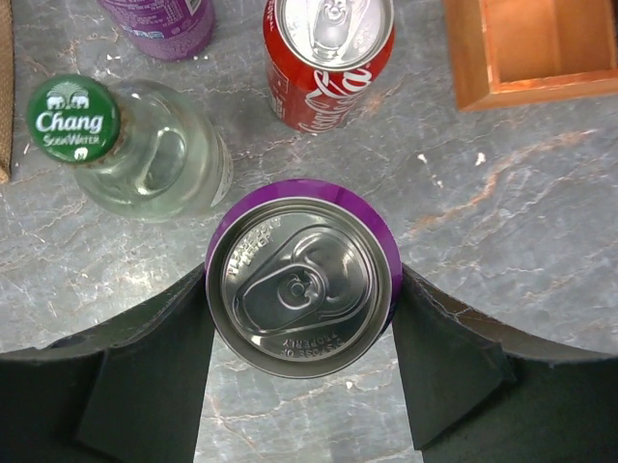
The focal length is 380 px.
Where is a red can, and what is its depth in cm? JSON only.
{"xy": [329, 47], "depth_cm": 16.9}
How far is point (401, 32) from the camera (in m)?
0.285
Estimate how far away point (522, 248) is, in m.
0.302
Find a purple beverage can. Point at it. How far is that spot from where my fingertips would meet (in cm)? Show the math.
Where the fingertips would meet: at (304, 275), depth ~ 14.9 cm
Purple beverage can: at (305, 274), depth ~ 11.3 cm
Forward = object depth - fingertip depth = 11.3 - 14.9 = -3.6 cm
Right of the fingertips ~ 0.1 cm
Down from the fingertips ~ -0.4 cm
Total distance = sqrt(forward**2 + right**2 + down**2) = sqrt((-3.6)**2 + 0.1**2 + (-0.4)**2) = 3.6 cm
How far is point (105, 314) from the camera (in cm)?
27.4
